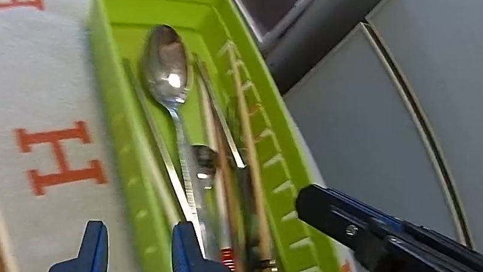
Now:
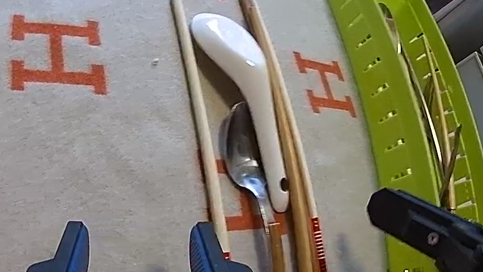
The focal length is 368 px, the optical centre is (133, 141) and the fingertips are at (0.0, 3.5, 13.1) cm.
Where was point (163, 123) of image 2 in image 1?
out of view
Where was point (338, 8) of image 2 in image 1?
[97, 50]
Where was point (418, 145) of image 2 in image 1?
[156, 210]
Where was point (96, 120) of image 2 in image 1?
out of view
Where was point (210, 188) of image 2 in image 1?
out of view
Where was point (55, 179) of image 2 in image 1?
out of view
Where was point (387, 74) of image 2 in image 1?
[128, 129]
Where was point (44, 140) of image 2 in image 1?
out of view
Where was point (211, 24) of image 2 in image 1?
out of view
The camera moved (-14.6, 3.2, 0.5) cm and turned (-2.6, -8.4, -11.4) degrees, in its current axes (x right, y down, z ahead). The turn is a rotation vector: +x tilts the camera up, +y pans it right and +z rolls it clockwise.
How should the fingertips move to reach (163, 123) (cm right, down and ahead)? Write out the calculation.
In image 1: out of view, so can't triangulate
Estimated depth ≈ 18.1 cm
Right of the camera = (x − centre x) × depth ÷ focal length = (163 − 133) × 18.1 ÷ 368 = 1.5 cm
Down from the camera = (y − centre y) × depth ÷ focal length = (123 − 141) × 18.1 ÷ 368 = -0.9 cm
From the fingertips = (right, down, depth) − fingertips = (1.5, -0.9, 18.1) − (0.0, 3.5, 13.1) = (1.5, -4.4, 5.0) cm
If I closed now, would that point be between the fingertips? no
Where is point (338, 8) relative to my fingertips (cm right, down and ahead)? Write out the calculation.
In image 1: (97, 50)
Lens distortion: too large to triangulate
Estimated depth ≈ 25.7 cm
Right of the camera ≈ 17.1 cm
Down from the camera ≈ -11.2 cm
From the fingertips = (right, down, depth) − fingertips = (17.1, -11.2, 25.7) − (0.0, 3.5, 13.1) = (17.1, -14.7, 12.6) cm
If I closed now, would that point be between the fingertips? no
